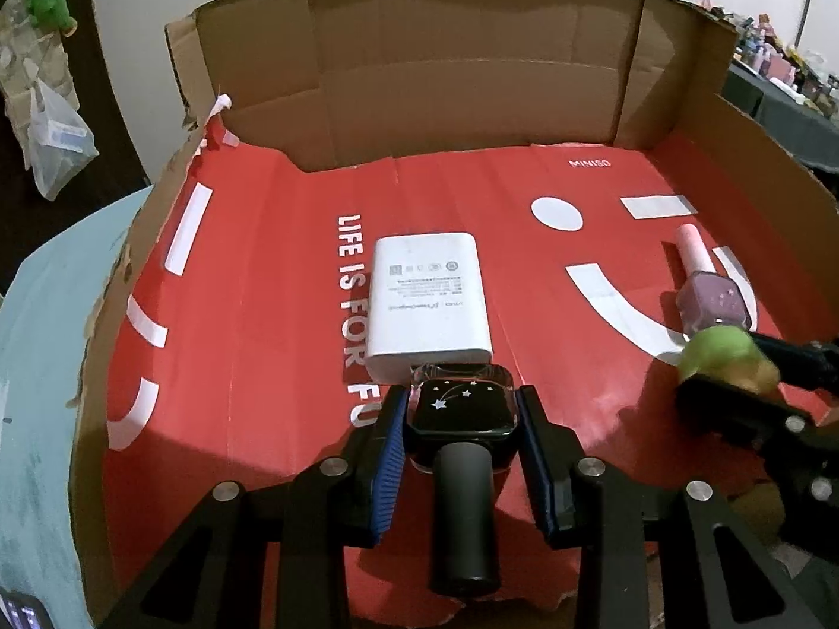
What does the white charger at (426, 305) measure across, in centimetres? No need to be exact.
Best guess: 4cm.

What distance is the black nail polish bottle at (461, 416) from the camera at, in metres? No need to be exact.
Approximately 0.10m.

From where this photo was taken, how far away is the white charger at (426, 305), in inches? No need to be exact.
Roughly 5in from the viewpoint.

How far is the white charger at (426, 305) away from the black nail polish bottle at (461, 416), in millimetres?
approx 45mm

